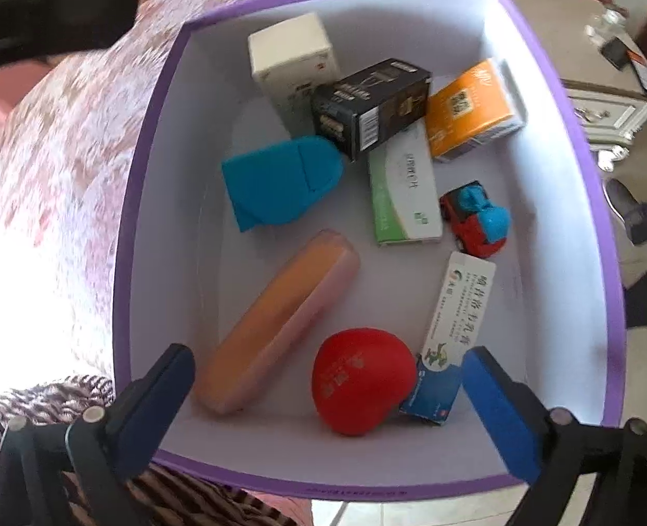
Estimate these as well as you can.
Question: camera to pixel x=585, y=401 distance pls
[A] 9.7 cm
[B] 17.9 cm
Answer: [A]

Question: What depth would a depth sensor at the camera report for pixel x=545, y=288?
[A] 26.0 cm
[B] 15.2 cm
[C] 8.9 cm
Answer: [B]

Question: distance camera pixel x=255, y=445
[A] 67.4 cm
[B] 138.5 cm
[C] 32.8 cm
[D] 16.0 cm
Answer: [D]

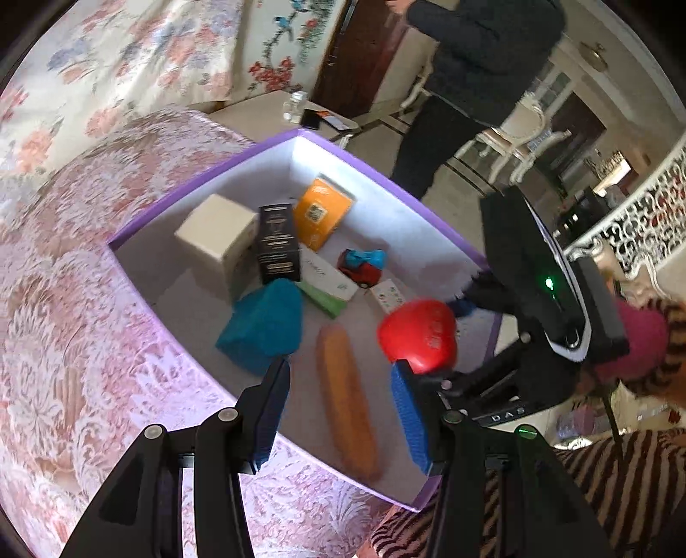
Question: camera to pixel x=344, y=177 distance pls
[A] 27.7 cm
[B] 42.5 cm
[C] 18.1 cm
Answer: [A]

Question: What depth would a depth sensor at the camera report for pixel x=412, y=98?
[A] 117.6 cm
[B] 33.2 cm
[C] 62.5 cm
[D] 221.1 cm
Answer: [D]

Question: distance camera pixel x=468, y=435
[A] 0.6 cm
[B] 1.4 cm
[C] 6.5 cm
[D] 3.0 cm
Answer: [C]

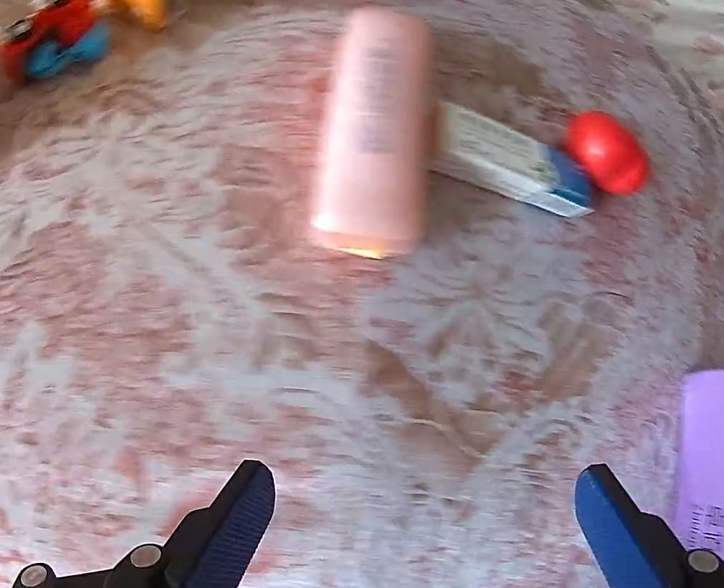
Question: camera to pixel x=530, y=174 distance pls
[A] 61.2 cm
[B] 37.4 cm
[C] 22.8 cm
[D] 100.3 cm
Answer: [C]

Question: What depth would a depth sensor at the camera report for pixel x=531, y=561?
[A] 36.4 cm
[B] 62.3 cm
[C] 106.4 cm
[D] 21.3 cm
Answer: [D]

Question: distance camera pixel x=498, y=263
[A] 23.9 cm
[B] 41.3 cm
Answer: [A]

